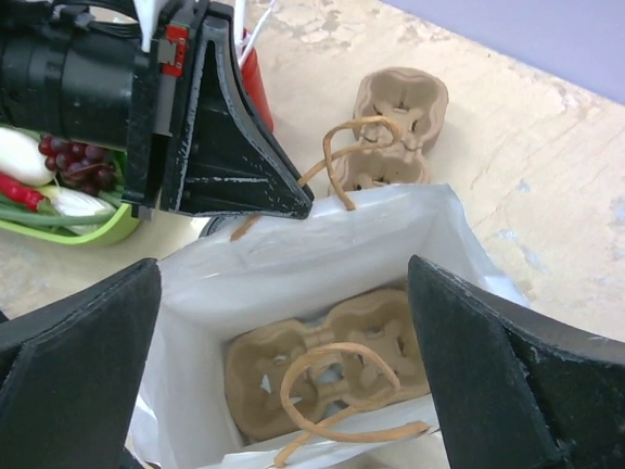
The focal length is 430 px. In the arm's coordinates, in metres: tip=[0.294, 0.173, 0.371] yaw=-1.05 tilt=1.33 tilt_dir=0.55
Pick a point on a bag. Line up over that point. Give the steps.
Bag: pixel (289, 268)
Going straight down, the gripper lands at: (325, 368)
Error right in the image ~ -0.019 m
Error up in the image ~ 0.059 m
Image right, in the arm's axes = (cos(yaw), sin(yaw)) = (cos(-1.05), sin(-1.05)) = (0.498, -0.867)
Image up, in the arm's axes = (-sin(yaw), cos(yaw)) = (0.867, 0.498)
Move = error right * image right + error up * image up = -0.019 * (0.498, -0.867) + 0.059 * (0.867, 0.498) = (0.042, 0.046) m
Goal = tip + move = (0.294, 0.173) + (0.042, 0.046) = (0.336, 0.219) m
Length of the move = sqrt(0.042**2 + 0.046**2) = 0.062 m
Lined up before moving (within 0.02 m)? 0.062 >= 0.02, so no
